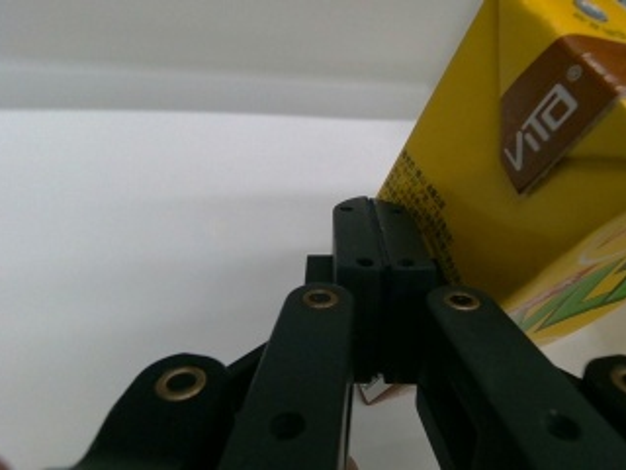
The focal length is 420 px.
The estimated distance from the surface at (308, 406) to the juice carton @ (599, 167) is 50 millimetres.
Looking through the camera, the surface at (235, 130) is about 185 millimetres away.
The depth of the juice carton @ (599, 167) is 56 millimetres.
From the look of it, the surface at (308, 406) is 50 millimetres from the camera.
Relative to the camera, the surface at (535, 124) sits at a depth of 64 millimetres.
